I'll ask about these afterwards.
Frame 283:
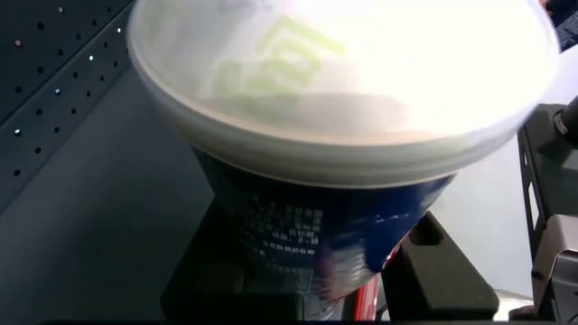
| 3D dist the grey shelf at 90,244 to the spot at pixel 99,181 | 59 mm |
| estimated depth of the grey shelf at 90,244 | 238 mm |
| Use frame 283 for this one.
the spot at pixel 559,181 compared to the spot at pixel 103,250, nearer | the spot at pixel 103,250 |
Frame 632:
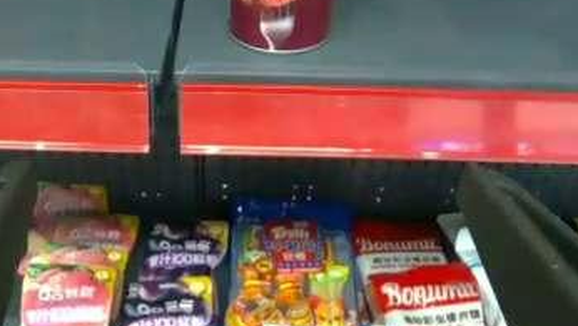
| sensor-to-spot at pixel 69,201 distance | 748 mm |
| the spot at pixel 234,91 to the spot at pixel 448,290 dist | 468 mm |
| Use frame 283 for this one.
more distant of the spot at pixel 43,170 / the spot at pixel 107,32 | the spot at pixel 107,32 |
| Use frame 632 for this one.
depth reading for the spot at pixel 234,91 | 314 mm |
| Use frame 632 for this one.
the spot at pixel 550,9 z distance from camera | 423 mm |
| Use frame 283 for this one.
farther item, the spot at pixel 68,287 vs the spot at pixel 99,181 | the spot at pixel 99,181 |
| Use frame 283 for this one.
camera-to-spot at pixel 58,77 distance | 278 mm |
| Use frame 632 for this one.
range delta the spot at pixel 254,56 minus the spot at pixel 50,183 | -404 mm |
